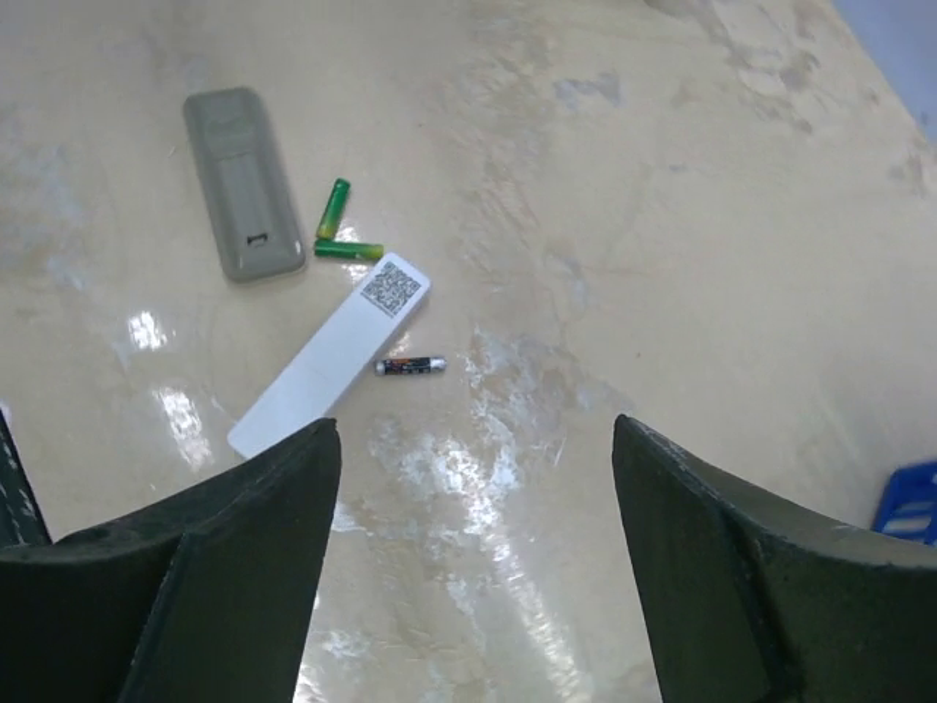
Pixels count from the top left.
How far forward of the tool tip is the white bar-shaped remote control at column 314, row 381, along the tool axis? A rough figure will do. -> 0.12 metres
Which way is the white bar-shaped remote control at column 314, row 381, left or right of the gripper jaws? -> Left
